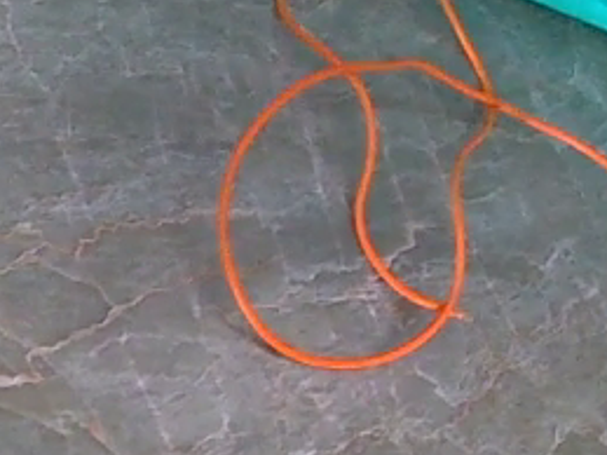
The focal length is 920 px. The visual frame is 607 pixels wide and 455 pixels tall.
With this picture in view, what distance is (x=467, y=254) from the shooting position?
0.224m

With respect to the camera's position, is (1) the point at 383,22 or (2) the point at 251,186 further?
(1) the point at 383,22

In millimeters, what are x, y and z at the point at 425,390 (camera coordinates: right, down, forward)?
(27, 36, 206)

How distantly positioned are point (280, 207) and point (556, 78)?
0.104m

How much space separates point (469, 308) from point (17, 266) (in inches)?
4.18

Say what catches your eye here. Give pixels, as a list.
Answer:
- thin orange cable [359, 76]

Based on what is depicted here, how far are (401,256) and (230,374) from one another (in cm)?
5.3

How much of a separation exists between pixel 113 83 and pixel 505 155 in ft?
0.347

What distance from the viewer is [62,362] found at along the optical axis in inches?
6.55

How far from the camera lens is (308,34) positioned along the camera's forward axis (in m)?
0.221

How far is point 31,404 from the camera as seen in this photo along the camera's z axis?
16.1 centimetres

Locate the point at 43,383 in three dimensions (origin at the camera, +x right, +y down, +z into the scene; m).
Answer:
(-0.047, 0.028, 0.164)

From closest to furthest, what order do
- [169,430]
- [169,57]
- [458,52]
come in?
1. [169,430]
2. [169,57]
3. [458,52]

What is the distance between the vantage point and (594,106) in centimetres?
26.6

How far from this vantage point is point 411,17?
0.240m

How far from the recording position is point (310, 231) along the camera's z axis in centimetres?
20.3

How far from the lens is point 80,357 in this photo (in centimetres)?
16.8

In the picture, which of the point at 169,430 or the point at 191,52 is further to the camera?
the point at 191,52
